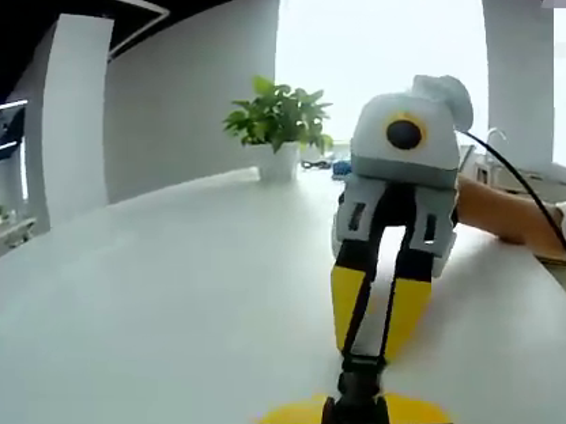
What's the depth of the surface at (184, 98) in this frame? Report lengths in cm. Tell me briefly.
The distance between the lens and the surface at (184, 98) is 270.2 cm.

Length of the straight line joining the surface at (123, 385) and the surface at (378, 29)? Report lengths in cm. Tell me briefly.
The surface at (123, 385) and the surface at (378, 29) are 256.8 cm apart.

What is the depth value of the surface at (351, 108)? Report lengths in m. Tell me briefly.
Looking through the camera, the surface at (351, 108) is about 2.209 m away.

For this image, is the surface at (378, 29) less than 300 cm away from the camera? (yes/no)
yes

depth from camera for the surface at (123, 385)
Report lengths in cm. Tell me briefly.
Relative to the camera, the surface at (123, 385) sits at a depth of 13.1 cm.

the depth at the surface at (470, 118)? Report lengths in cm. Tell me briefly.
The surface at (470, 118) has a depth from the camera of 16.6 cm.

